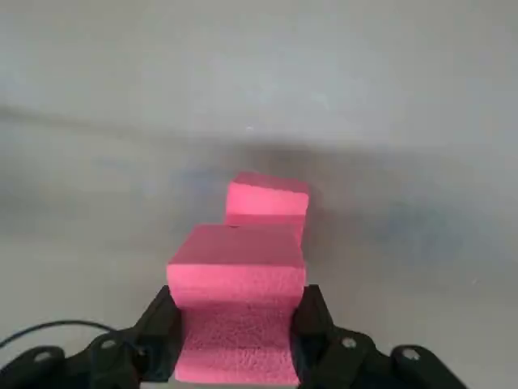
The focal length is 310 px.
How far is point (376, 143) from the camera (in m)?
0.28
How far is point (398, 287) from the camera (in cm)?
30.8
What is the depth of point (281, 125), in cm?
28.3
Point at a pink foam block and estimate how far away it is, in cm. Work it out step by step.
Position in the image: (260, 198)
Edge pixels: (226, 198), (305, 213)
Span in the image = √((305 - 226)² + (213 - 198)²) = 80 px
Real span ≈ 6.1 cm
Distance from the camera = focal length × real span / span in the image = 310 × 6.1 / 80 = 23.6 cm
